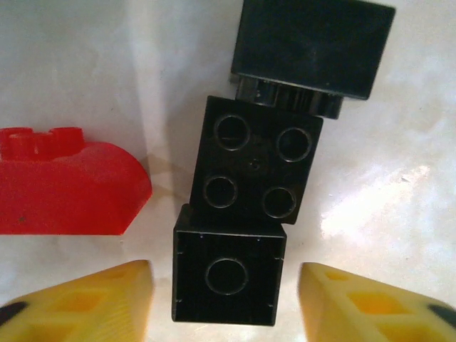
Q1. the square black brick at (226, 268) how wide
Give it in centimeters. Reply in plain English.
A1. Somewhere near 3.1 cm.

Q2. Range to the square black brick at (226, 268) (centimeters)? Reply in plain English.
A2. 8.3 cm or so.

